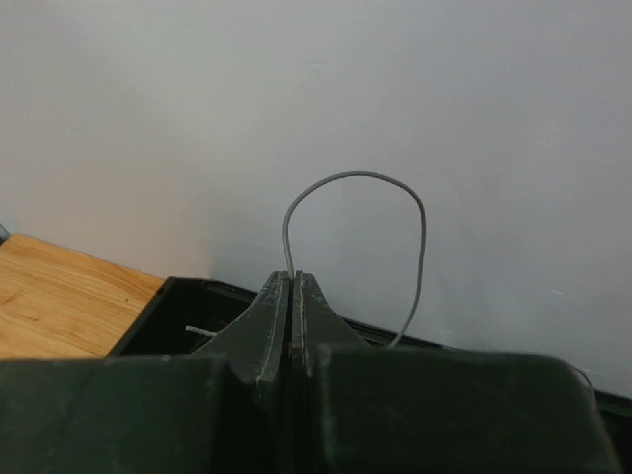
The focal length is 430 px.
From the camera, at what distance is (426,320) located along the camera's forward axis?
1.067 feet

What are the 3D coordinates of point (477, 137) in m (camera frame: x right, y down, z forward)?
(0.074, -0.046, 0.199)

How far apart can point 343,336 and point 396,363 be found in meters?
0.056

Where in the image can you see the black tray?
[160, 307]

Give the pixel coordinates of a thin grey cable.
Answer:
(359, 173)

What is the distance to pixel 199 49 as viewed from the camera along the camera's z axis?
221mm

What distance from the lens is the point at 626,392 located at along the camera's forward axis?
296 mm

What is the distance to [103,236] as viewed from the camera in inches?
17.63

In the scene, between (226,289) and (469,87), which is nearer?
(469,87)

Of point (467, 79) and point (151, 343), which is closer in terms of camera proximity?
point (467, 79)

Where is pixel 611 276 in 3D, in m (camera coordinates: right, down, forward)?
(0.154, 0.020, 0.229)

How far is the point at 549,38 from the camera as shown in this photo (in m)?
0.160

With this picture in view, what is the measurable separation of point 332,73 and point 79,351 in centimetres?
37.7

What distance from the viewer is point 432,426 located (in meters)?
0.032

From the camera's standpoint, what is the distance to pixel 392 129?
0.213m

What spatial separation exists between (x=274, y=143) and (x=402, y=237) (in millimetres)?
98

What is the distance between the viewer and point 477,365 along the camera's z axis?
1.37 inches

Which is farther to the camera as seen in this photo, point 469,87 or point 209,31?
point 209,31

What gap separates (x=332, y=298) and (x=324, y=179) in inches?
5.15
